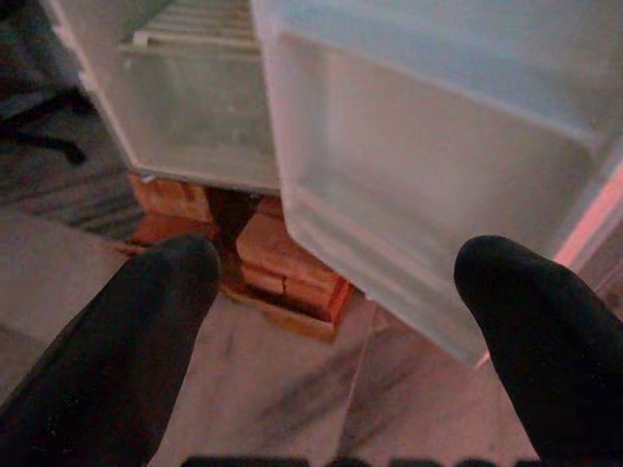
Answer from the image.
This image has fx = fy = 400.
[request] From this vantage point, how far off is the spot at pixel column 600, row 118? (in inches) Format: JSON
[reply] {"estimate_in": 10.6}
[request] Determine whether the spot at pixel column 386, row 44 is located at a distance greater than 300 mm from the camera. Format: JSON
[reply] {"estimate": true}
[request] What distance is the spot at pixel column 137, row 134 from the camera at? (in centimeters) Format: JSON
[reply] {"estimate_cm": 80.7}
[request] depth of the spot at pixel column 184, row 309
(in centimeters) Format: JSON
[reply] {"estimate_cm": 8.2}
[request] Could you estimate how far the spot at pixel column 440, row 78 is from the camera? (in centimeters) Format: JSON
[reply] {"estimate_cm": 32.7}
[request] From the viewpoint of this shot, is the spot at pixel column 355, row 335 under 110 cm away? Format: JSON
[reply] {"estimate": true}
